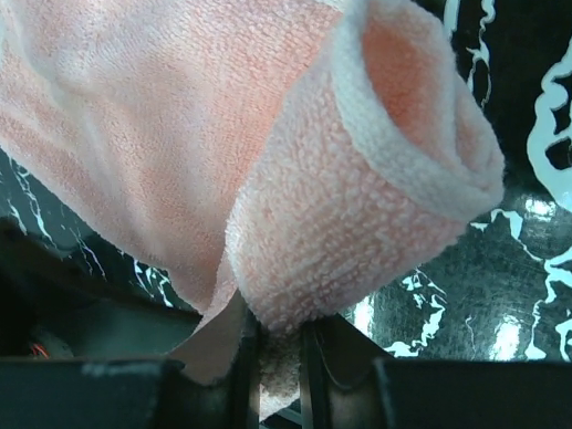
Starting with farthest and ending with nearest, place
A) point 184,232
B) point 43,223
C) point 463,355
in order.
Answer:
1. point 43,223
2. point 184,232
3. point 463,355

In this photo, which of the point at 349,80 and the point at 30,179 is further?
the point at 30,179

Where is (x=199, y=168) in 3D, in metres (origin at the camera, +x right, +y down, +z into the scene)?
(-0.037, -0.020, 0.187)

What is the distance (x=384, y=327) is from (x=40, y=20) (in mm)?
210

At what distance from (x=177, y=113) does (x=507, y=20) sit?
12.3 centimetres

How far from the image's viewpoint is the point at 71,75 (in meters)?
0.20

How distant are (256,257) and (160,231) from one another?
4.87 inches

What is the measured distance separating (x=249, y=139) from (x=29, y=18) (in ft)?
0.40

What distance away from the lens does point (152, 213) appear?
211 millimetres

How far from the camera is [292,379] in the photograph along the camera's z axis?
0.12m

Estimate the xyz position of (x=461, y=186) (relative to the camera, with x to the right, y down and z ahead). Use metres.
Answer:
(0.035, -0.006, 0.086)

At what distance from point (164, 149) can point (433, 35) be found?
5.06 inches

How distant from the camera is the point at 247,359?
0.08 meters

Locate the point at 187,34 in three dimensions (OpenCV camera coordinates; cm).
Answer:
(-3.7, -6.7, 16.2)

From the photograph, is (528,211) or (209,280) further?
(209,280)

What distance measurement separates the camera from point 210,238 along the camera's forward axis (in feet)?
0.66

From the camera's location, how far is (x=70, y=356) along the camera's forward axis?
0.690 ft

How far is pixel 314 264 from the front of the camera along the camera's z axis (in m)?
0.10

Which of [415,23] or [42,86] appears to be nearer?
[415,23]

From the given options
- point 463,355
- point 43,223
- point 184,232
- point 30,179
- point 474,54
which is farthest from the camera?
point 43,223

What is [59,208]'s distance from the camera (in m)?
0.31

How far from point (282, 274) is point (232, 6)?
99mm

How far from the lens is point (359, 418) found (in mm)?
43
